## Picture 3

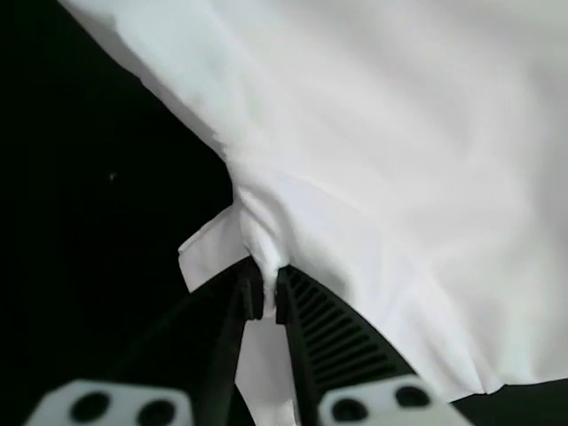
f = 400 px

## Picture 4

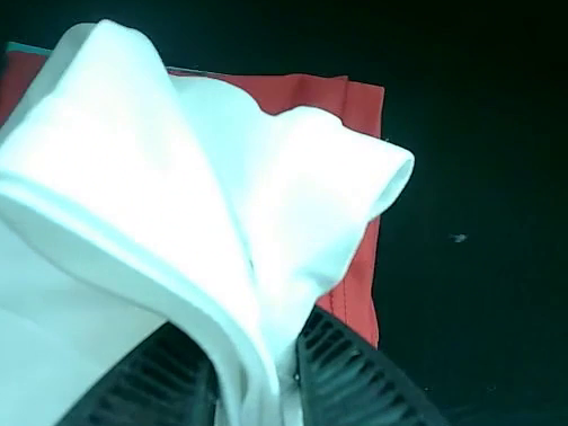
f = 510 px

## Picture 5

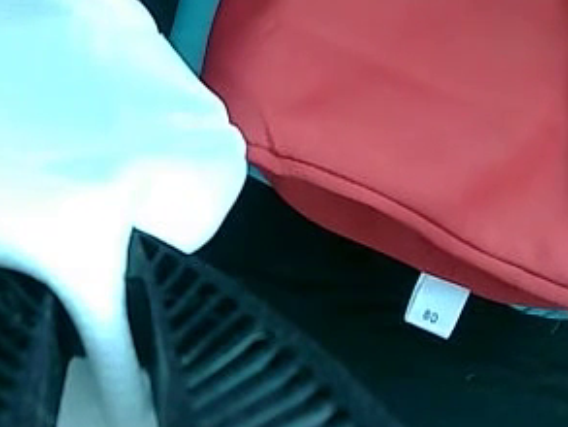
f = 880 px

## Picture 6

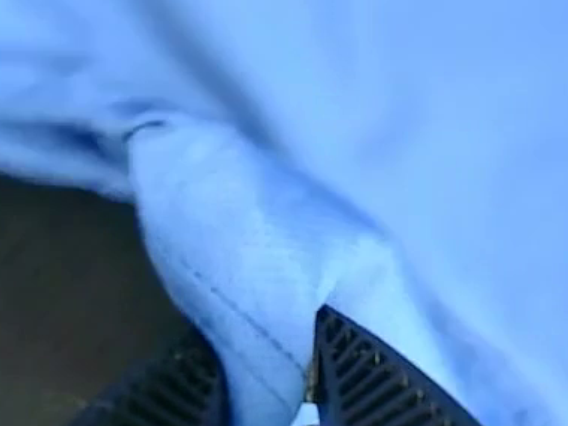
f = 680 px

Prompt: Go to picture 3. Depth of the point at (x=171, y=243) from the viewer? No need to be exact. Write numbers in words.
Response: Sixteen centimetres.

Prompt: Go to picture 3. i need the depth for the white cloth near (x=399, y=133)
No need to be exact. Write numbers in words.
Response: Fourteen centimetres.

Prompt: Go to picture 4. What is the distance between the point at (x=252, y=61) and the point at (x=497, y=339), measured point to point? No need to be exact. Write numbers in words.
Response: Twenty-two centimetres.

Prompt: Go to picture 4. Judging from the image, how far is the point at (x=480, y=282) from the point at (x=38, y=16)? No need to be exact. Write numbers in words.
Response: Twenty-nine centimetres.

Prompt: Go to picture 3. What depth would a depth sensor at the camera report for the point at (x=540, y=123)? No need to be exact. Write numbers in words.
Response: Fourteen centimetres.

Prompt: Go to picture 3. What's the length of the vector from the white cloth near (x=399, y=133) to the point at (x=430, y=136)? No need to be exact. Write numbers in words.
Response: One centimetre.

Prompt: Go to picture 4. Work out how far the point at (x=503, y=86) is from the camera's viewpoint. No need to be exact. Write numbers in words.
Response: Thirty-four centimetres.

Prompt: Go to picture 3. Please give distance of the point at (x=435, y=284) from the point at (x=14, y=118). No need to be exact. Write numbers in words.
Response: Seventeen centimetres.

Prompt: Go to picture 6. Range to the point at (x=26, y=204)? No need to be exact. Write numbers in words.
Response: Seventeen centimetres.

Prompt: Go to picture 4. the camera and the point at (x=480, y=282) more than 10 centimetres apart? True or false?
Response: True.

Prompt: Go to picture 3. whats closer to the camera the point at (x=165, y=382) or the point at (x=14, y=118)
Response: The point at (x=165, y=382).

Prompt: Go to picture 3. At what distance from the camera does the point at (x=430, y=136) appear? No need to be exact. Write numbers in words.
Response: Fourteen centimetres.

